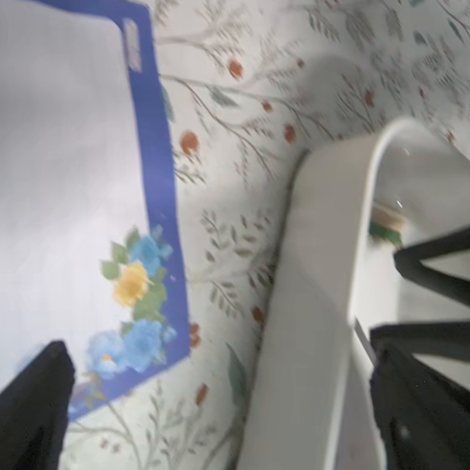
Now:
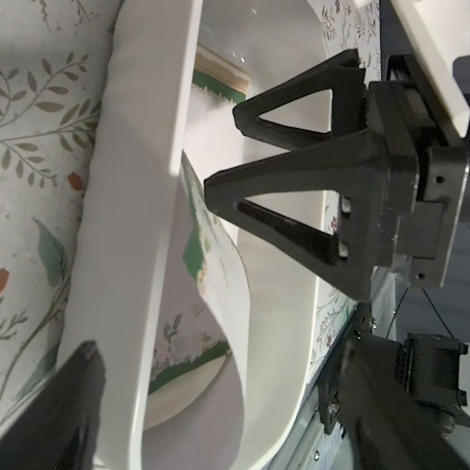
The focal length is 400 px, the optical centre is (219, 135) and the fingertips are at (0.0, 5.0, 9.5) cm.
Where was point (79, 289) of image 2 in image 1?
[258, 412]
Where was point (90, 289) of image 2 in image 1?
[269, 415]
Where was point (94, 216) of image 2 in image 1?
[273, 348]
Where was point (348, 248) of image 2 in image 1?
out of view
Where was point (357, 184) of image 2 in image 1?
out of view
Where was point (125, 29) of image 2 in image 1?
[303, 189]
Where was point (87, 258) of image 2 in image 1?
[266, 386]
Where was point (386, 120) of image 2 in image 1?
out of view
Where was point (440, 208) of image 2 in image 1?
out of view
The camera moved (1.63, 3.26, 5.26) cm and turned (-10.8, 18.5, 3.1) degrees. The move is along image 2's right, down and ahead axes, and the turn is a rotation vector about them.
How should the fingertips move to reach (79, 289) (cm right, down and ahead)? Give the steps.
In image 1: (258, 412)
Lens distortion: small
With the camera's turn undone = (258, 412) rotated by (10.8, -18.5, -3.1) degrees = (141, 316)
Shift in x = 141 − 79 = 62 px
Pixels from centre = 141 − 219 = -78 px
Depth = (focal length × move right − pixels from centre × move ahead) ÷ shift = (400 × 1.63 − (-78) × 5.26) ÷ 62 = (652 − (-410.28)) ÷ 62 = 1062.28 ÷ 62 = 17.1 cm
Right of the camera ≈ -6.0 cm
Down from the camera ≈ 6.2 cm
From the fingertips = (right, down, depth) − fingertips = (-6.0, 6.2, 17.1) − (0.0, 5.0, 9.5) = (-6.0, 1.2, 7.6) cm
Between the fingers? no
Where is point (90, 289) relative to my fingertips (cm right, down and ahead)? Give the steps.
In image 1: (269, 415)
Lens distortion: small
With the camera's turn undone = (269, 415) rotated by (10.8, -18.5, -3.1) degrees = (152, 316)
Shift in x = 152 − 90 = 62 px
Pixels from centre = 152 − 219 = -67 px
Depth = (focal length × move right − pixels from centre × move ahead) ÷ shift = (400 × 1.63 − (-67) × 5.26) ÷ 62 = (652 − (-352.42)) ÷ 62 = 1004.42 ÷ 62 = 16.2 cm
Right of the camera ≈ -5.2 cm
Down from the camera ≈ 5.8 cm
From the fingertips = (right, down, depth) − fingertips = (-5.2, 5.8, 16.2) − (0.0, 5.0, 9.5) = (-5.2, 0.8, 6.7) cm
Between the fingers? no
